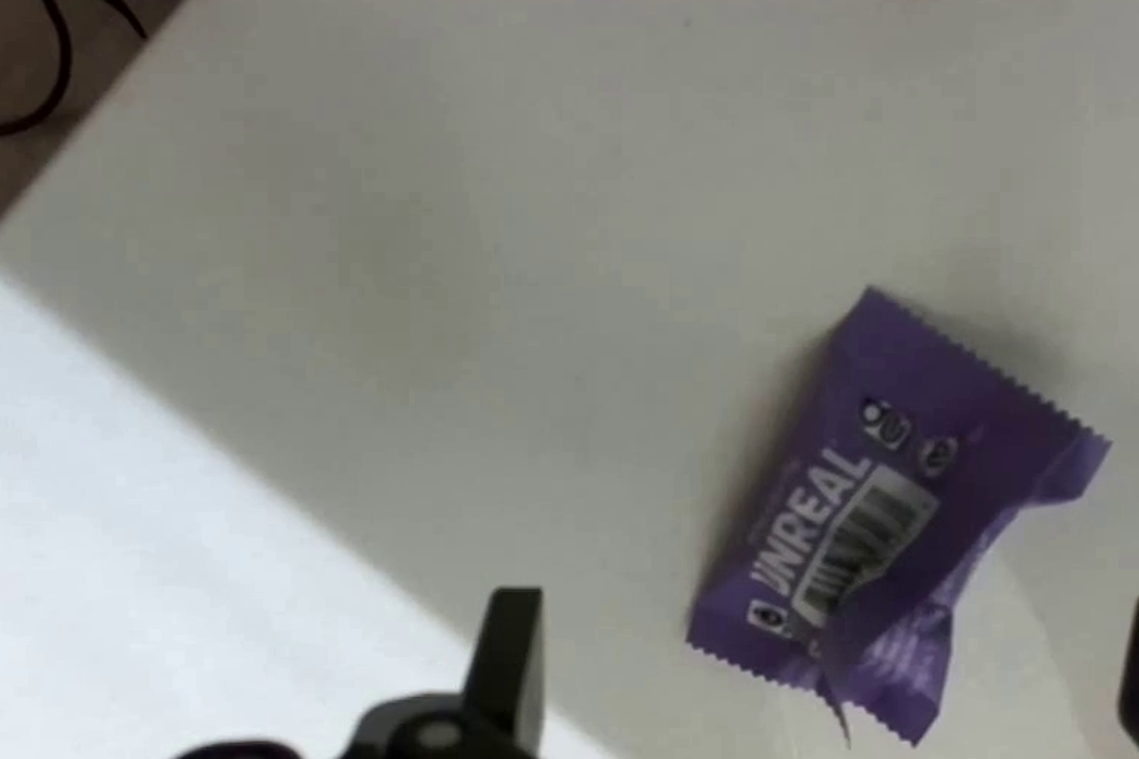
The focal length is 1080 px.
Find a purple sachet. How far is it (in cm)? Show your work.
Pixel: (927, 446)
Endpoints: (781, 682), (989, 364)
Span in pixels = sqrt((989 - 781)**2 + (682 - 364)**2) = 380 px
True span ~ 6.8 cm
Distance from the camera = focal length * true span / span in pixels = 1080 * 6.8 / 380 = 19.3 cm
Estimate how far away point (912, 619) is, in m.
0.186
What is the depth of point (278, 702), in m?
0.221
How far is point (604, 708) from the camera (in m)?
0.218
